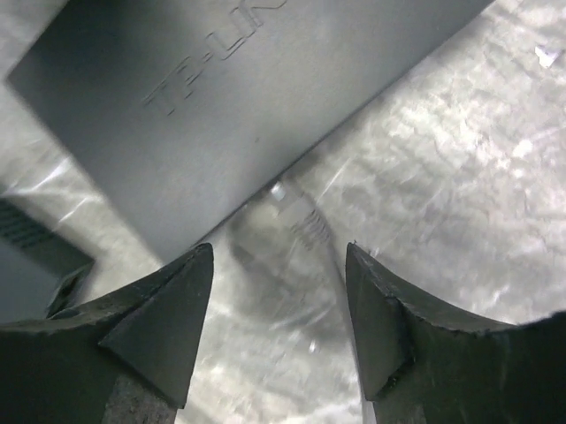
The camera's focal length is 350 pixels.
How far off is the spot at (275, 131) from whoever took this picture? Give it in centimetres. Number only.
12.7
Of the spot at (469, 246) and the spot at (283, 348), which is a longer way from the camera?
spot at (283, 348)
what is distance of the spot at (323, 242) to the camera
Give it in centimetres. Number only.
15.9
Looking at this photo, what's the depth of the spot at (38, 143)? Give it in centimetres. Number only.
16.8
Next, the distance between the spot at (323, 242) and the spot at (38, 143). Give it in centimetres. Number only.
14.6
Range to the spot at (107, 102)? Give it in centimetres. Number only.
13.3
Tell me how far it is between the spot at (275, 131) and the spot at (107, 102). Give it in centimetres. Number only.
6.7
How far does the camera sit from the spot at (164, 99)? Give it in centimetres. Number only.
12.9
